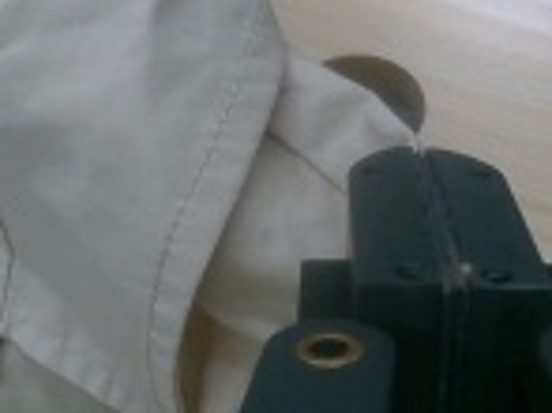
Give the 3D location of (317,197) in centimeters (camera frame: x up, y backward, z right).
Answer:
(0.2, -14.0, 0.7)

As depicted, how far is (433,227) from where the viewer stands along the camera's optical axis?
3.45 inches

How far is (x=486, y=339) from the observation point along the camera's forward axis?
78mm

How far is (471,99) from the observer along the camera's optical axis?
11.72 inches

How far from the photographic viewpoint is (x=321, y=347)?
0.239 feet

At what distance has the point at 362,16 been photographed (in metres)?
0.323

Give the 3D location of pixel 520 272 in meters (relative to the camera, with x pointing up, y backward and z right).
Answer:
(-0.006, -0.078, 0.024)

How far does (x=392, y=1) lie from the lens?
32.7 cm

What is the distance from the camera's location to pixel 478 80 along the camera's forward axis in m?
0.302

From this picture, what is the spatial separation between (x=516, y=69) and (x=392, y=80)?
48 millimetres

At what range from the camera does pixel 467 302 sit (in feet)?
0.253

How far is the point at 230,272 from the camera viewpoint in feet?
0.427

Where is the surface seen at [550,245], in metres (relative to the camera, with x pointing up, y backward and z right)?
(-0.013, -0.264, 0.091)
